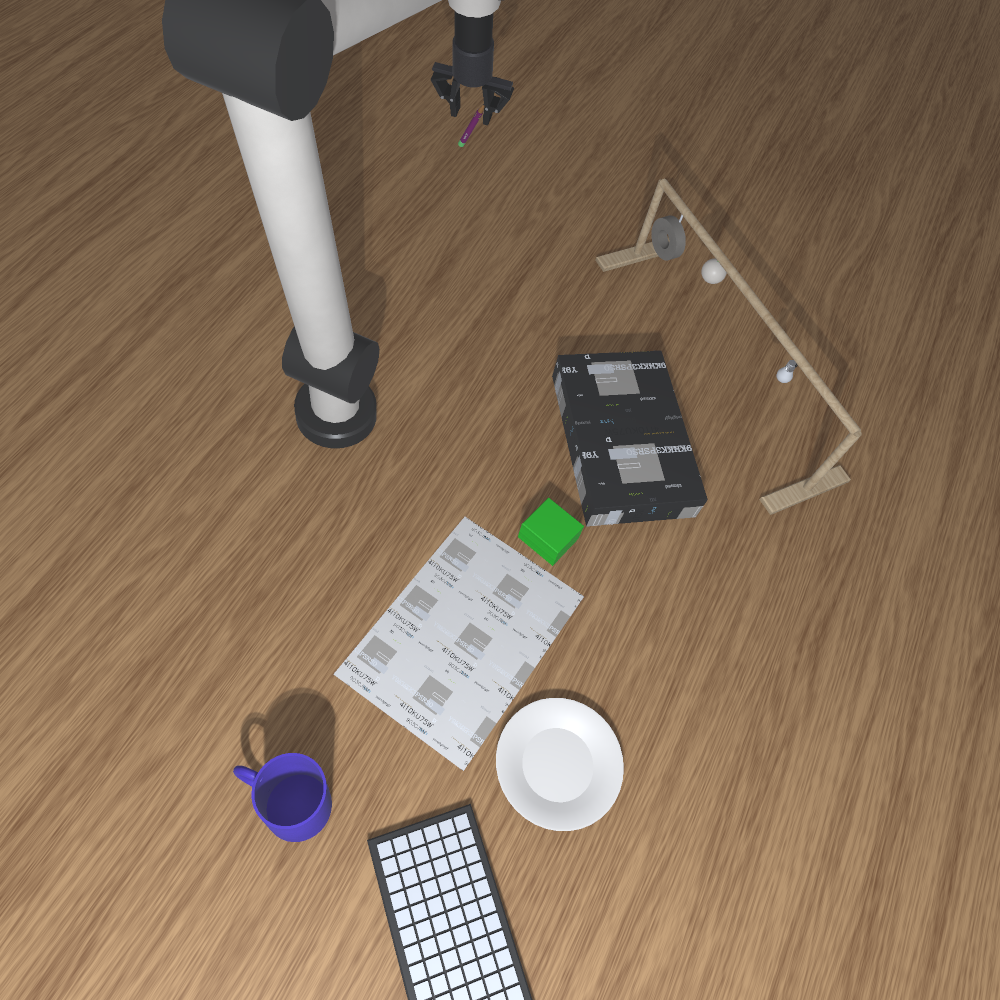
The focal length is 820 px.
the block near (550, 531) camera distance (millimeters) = 1167
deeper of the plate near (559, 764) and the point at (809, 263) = point at (809, 263)
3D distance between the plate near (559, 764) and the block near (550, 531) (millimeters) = 316
